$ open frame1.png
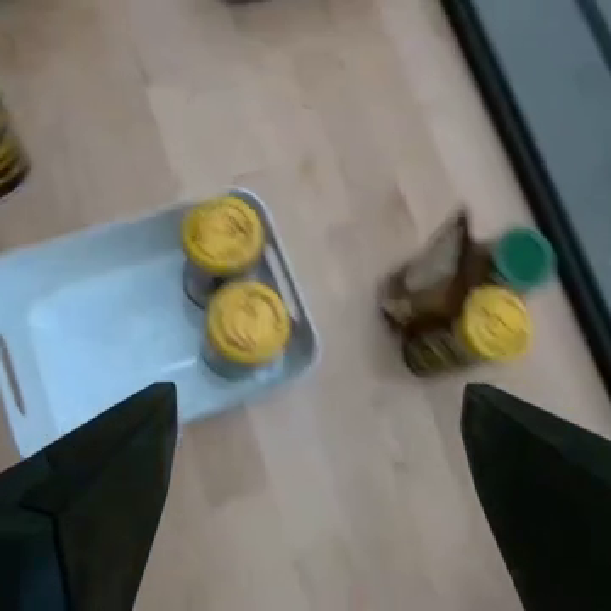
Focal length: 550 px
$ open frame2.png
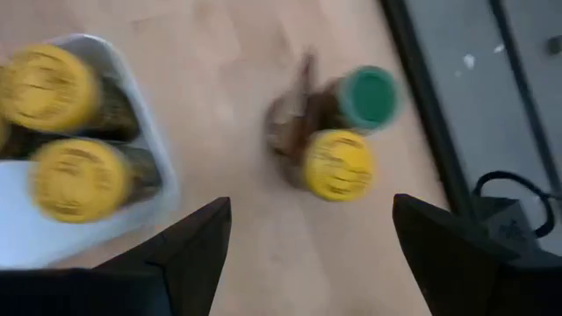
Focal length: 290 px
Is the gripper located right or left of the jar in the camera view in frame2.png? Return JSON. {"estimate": "right"}
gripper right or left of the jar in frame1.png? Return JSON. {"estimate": "left"}
